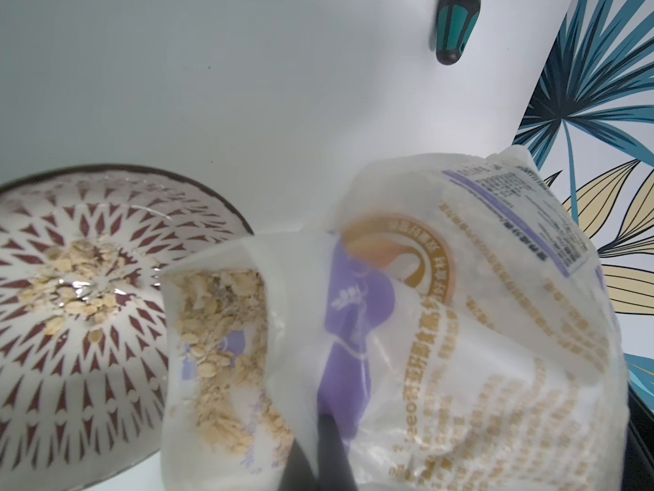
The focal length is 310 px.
Please tell me the depth of the green-handled screwdriver at 455,16 as seen from the camera. (in centimetres) 24.7 centimetres
Which of the point at 8,453 or the point at 18,191 is the shorter distance from the camera? the point at 18,191
i need the depth for the point at 6,488
(in centimetres) 9.3 centimetres
How far is the point at 630,281 away from the green-handled screwdriver at 455,16, in centimetres? 48.0 centimetres
What's the z-distance of the point at 597,170 from the camera, in centimetres? 51.3 centimetres
